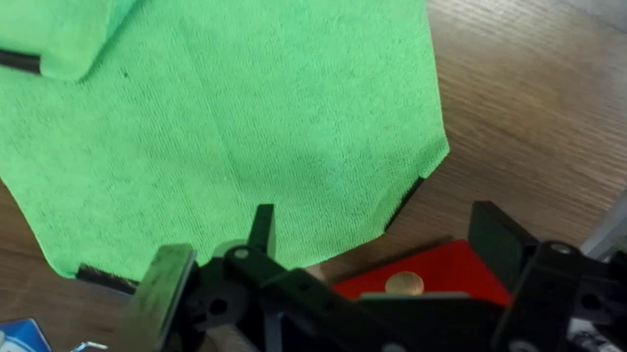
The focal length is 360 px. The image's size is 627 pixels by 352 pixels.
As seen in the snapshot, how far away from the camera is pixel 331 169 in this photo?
0.832 ft

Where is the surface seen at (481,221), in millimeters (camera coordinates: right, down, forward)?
(70, 19, 151)

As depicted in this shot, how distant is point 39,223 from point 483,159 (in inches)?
12.67

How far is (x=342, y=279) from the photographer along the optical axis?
0.949ft

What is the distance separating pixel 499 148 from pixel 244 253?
21.4 cm

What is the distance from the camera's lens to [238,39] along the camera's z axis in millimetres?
220

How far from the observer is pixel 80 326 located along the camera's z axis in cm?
29.5

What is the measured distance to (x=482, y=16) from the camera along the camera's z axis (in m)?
0.22

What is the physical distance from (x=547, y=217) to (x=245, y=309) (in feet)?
0.85

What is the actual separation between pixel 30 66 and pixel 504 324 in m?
0.28

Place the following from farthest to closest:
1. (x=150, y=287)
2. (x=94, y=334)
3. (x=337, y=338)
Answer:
1. (x=94, y=334)
2. (x=150, y=287)
3. (x=337, y=338)

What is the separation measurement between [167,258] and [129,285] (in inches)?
8.05

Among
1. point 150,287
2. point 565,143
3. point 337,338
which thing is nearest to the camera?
point 337,338

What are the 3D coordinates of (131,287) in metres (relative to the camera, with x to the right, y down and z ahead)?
(-0.140, 0.085, 0.277)

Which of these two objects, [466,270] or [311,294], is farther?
[466,270]

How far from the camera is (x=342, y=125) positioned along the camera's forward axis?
24.0 centimetres

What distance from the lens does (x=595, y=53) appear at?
0.23m

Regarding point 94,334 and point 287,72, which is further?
point 94,334

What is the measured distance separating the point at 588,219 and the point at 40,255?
419 mm

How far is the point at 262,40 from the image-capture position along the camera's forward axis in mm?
221

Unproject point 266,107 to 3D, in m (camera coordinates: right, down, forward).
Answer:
(-0.031, -0.046, 0.236)

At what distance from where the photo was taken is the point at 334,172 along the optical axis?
25.4 cm

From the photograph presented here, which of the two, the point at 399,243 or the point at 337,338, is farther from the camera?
the point at 399,243
